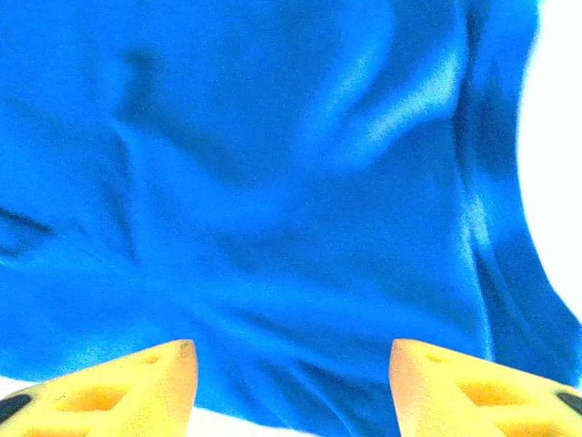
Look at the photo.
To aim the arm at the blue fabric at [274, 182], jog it 8 mm left and 14 mm up.
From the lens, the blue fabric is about 173 mm away.
